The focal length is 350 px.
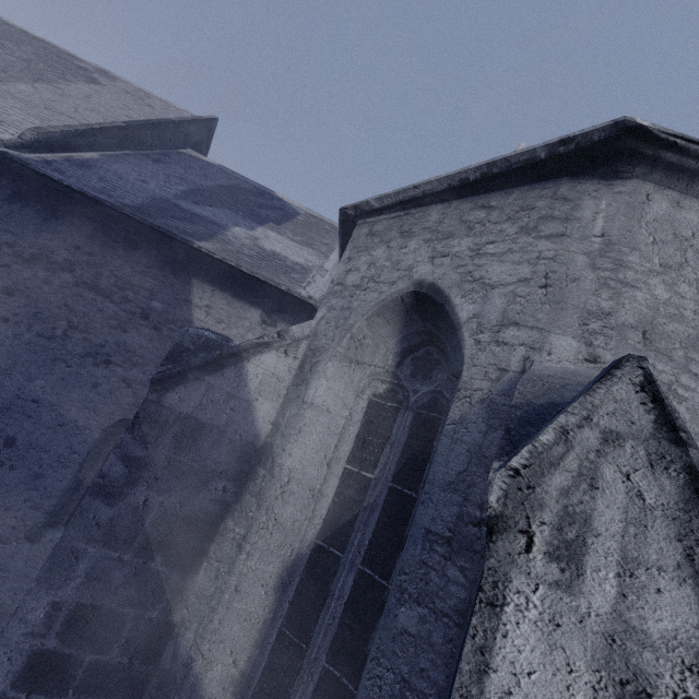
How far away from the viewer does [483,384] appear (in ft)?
7.66

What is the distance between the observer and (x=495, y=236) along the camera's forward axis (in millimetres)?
2920

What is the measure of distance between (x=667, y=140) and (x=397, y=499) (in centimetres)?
327

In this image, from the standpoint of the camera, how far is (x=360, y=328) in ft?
11.0

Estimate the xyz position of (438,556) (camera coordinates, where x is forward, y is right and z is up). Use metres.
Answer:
(1.98, 0.50, -1.17)

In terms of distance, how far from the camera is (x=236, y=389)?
334 cm

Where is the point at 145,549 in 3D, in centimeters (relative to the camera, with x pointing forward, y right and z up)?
(292, -170, -167)

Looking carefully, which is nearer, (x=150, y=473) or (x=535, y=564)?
(x=535, y=564)

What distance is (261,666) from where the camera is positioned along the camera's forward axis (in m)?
2.64

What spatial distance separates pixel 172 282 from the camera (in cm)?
664

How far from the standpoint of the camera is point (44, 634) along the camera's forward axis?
8.53ft

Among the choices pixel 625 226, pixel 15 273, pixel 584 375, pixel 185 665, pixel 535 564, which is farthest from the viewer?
pixel 15 273

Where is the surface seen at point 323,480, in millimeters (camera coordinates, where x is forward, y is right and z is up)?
(3109, -228, -1161)

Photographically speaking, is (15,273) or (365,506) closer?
(365,506)

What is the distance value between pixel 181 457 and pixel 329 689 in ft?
6.75

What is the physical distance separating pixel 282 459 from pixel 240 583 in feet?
3.20

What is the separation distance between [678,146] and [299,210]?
1017 cm

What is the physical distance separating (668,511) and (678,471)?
0.34ft

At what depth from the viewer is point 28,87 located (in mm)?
8398

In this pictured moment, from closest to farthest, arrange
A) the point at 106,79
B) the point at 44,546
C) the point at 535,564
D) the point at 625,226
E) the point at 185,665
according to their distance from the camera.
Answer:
the point at 535,564
the point at 625,226
the point at 185,665
the point at 44,546
the point at 106,79

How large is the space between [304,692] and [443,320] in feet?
9.62

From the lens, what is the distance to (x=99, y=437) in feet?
19.3

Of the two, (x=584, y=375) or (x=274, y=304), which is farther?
(x=274, y=304)
